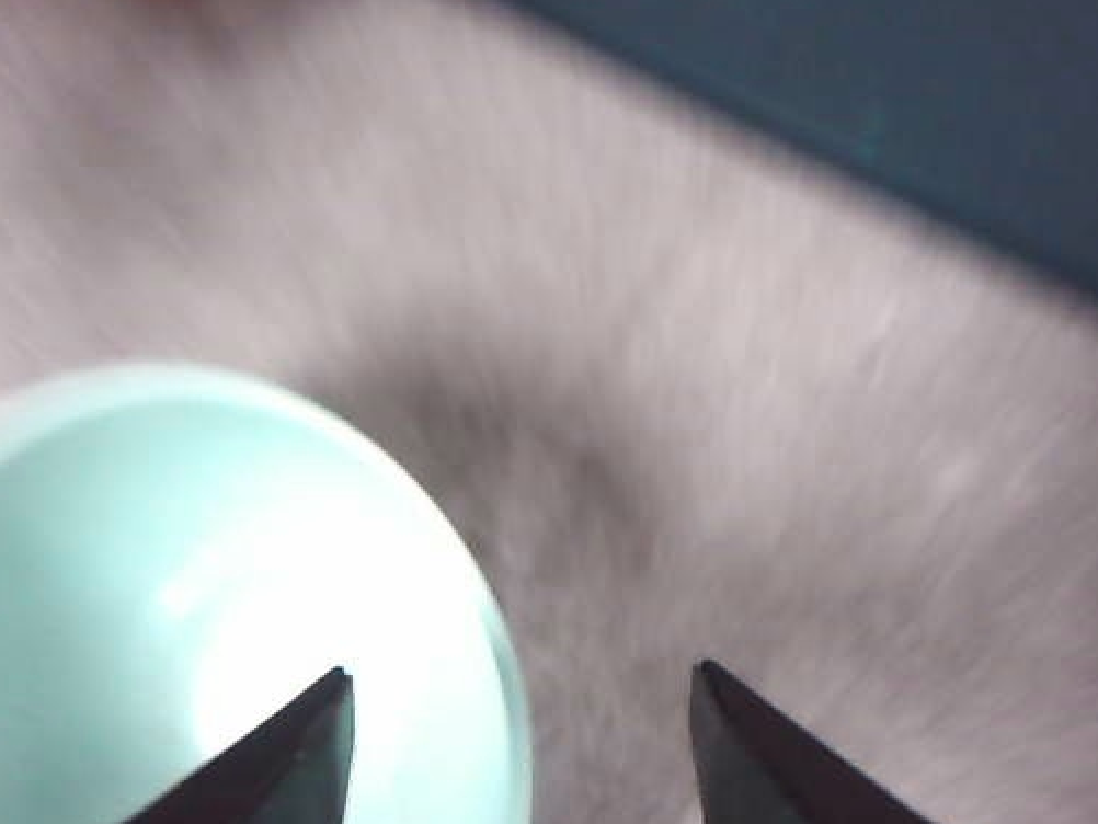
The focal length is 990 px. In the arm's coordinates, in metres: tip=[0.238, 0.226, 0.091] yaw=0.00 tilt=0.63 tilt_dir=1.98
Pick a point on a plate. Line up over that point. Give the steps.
Plate: pixel (895, 93)
Where the gripper would land: (623, 687)
Error right in the image ≈ 0.055 m
Error up in the image ≈ 0.111 m
Image right, in the arm's axes = (cos(yaw), sin(yaw)) = (cos(0.00), sin(0.00)) = (1.000, 0.000)
Image up, in the arm's axes = (-sin(yaw), cos(yaw)) = (0.000, 1.000)
Move = error right · image right + error up · image up = 0.055 · (1.000, 0.000) + 0.111 · (0.000, 1.000) = (0.055, 0.111) m
Target = tip + move = (0.238, 0.226) + (0.055, 0.111) = (0.293, 0.337) m
Length of the move = √(0.055² + 0.111²) = 0.124 m
Lined up already (within 0.02 m)? 0.124 ≥ 0.02, so no
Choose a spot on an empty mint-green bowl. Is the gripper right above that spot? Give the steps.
Empty mint-green bowl: pixel (128, 682)
Where the gripper would land: (623, 687)
Error right in the image ≈ -0.103 m
Error up in the image ≈ 0.000 m
Image right, in the arm's axes = (cos(yaw), sin(yaw)) = (cos(0.00), sin(0.00)) = (1.000, 0.000)
Image up, in the arm's axes = (-sin(yaw), cos(yaw)) = (0.000, 1.000)
Move = error right · image right + error up · image up = -0.103 · (1.000, 0.000) + 0.000 · (0.000, 1.000) = (-0.103, 0.000) m
Target = tip + move = (0.238, 0.226) + (-0.103, 0.000) = (0.135, 0.226) m
Length of the move = √((-0.103)² + 0.000²) = 0.103 m
Lined up (within 0.02 m)? 0.103 ≥ 0.02, so no
